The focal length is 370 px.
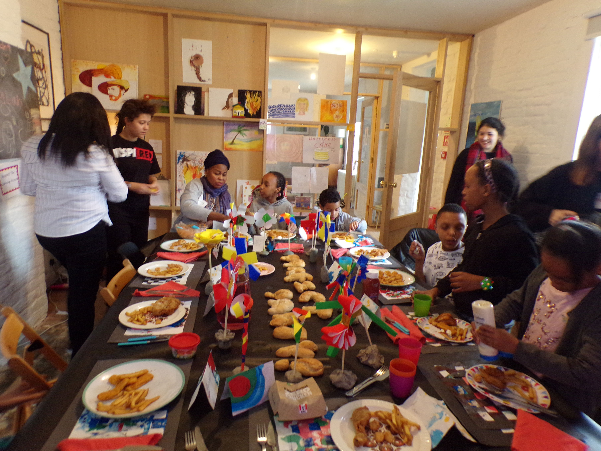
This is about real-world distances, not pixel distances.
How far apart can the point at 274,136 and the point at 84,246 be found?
232 centimetres

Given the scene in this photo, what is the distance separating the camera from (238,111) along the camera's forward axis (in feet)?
12.0

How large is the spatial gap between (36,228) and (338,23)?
3132 mm

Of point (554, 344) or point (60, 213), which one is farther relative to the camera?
point (60, 213)

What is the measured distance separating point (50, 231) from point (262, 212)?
110 cm

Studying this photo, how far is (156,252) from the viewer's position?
210 cm

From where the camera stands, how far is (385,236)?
3.88 metres

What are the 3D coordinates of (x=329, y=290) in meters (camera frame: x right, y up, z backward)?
(0.13, -0.29, -1.66)

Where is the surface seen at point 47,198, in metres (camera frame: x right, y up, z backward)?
(-1.26, 0.14, -1.85)

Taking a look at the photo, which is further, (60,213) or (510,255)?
(60,213)

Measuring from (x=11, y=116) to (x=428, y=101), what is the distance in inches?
142

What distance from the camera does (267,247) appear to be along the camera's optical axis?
7.18ft

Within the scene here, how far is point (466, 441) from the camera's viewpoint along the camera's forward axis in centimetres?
84

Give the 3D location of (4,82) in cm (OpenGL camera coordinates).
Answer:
(-175, 84, -220)

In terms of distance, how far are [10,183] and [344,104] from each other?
114 inches

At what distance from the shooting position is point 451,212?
194 centimetres

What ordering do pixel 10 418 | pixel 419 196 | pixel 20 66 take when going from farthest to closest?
1. pixel 419 196
2. pixel 20 66
3. pixel 10 418

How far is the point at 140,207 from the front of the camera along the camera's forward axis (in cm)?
277

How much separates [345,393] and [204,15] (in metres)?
3.53

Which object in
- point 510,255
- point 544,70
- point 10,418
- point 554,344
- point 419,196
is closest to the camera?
point 554,344

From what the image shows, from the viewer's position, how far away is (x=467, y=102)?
3932 millimetres

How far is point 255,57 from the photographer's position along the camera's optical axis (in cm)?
363

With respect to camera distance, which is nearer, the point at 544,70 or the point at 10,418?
the point at 10,418
